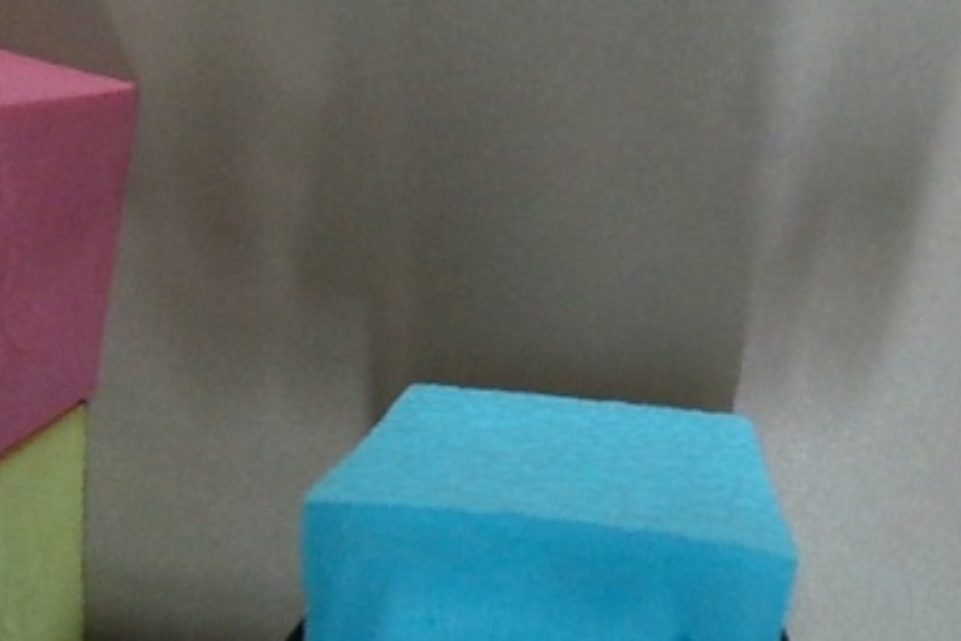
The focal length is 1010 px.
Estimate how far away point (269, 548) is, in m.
0.195
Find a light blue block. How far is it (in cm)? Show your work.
Location: (550, 579)
Edges: (307, 631), (778, 639)
Apparent size = sqrt((778 - 307)^2 + (639 - 631)^2) = 471 px
Real size: about 5.7 cm
Distance = focal length * real size / apparent size = 1010 * 5.7 / 471 = 12.2 cm
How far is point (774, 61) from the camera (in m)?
0.171
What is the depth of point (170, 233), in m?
0.181
